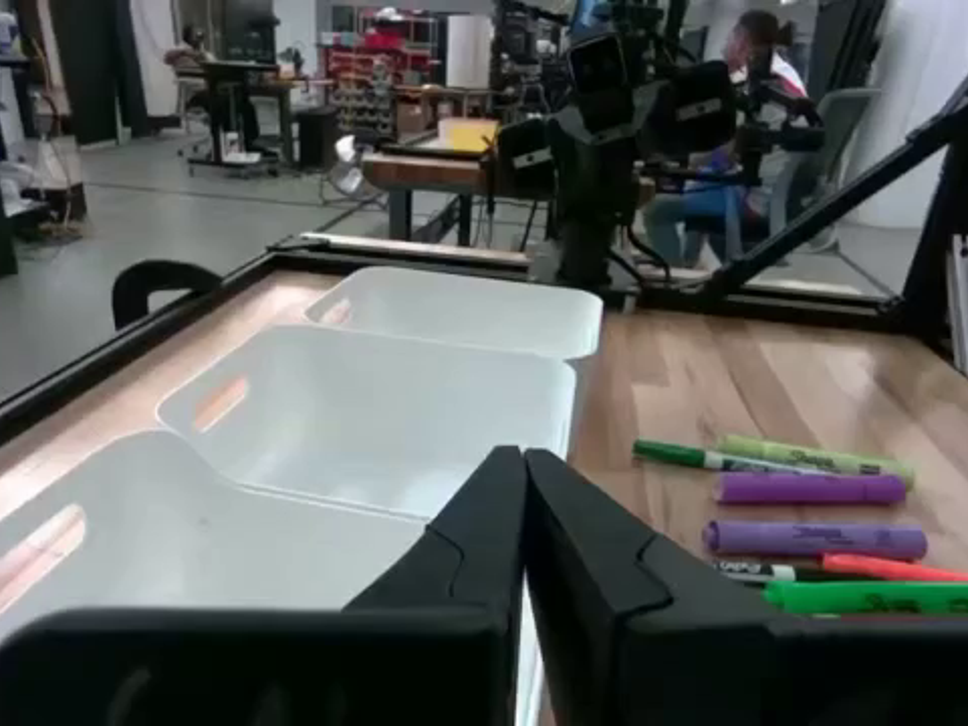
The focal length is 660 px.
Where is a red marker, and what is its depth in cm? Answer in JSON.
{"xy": [839, 563], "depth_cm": 34.1}
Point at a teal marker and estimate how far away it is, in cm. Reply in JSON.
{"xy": [652, 450], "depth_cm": 43.9}
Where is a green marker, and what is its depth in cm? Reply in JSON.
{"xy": [803, 597], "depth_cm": 31.3}
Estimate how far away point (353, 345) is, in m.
0.407
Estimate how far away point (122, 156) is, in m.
4.669
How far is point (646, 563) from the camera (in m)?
0.067
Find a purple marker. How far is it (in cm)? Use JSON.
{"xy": [733, 537], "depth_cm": 35.3}
